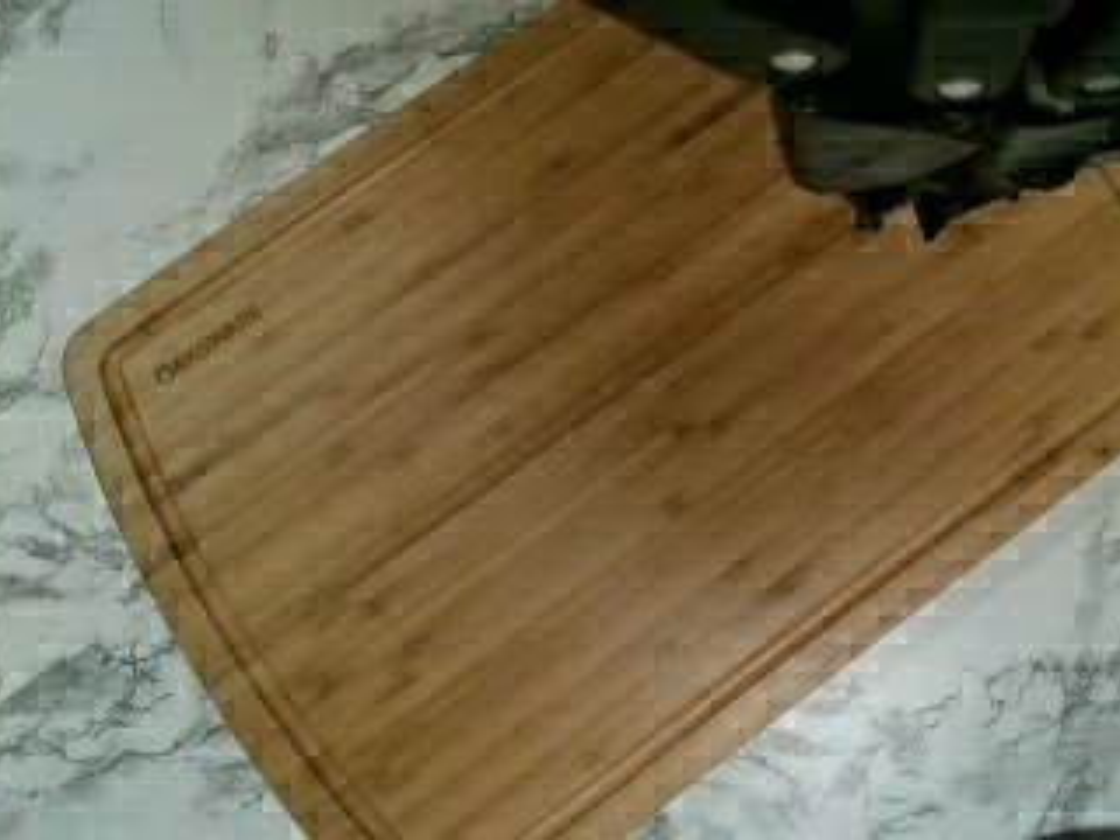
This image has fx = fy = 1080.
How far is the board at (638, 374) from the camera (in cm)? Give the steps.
Actual size ≈ 29.4 cm
Edges: (438, 85), (838, 663)
Apparent size = √((838 - 438)² + (663 - 85)²) = 703 px
Distance = focal length · actual size / apparent size = 1080 · 29.4 / 703 = 45.2 cm
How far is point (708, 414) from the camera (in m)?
0.429
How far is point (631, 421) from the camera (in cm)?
43.0
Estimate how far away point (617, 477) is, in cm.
42.6
